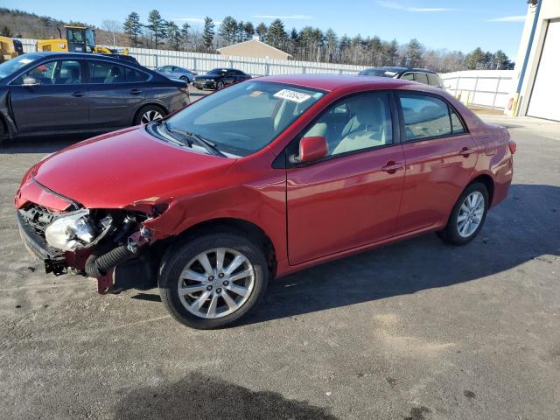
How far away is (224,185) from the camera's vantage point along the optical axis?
2.89 m

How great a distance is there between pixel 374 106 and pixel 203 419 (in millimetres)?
2767

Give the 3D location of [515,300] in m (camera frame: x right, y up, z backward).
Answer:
(2.09, -0.80, -3.87)

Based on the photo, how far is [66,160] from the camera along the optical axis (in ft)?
11.0

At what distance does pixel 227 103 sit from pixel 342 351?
2.52 metres

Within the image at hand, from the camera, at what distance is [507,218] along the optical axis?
6004 millimetres

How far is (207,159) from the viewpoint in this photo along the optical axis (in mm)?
3076

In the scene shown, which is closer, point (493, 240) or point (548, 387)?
point (548, 387)

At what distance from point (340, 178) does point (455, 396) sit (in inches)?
65.5

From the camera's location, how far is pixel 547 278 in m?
4.31

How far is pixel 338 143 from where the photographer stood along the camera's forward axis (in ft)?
11.4

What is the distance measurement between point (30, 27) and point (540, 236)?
8920 centimetres

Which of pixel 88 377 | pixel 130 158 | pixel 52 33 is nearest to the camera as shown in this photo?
pixel 88 377

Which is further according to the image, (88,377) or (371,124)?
(371,124)

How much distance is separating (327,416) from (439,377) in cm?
86

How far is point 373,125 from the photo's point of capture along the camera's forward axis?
3738 millimetres

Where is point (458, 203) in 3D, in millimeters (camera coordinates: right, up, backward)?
(1845, 68, -4516)

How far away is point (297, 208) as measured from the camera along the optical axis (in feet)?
10.5

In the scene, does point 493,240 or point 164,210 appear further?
point 493,240

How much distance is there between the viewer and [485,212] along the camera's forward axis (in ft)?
16.2

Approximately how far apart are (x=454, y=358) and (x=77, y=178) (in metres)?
2.88

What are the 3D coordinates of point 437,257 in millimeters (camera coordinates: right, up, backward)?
(1663, -502, -4590)

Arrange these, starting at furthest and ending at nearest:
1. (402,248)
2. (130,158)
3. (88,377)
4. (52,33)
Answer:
(52,33) > (402,248) > (130,158) > (88,377)
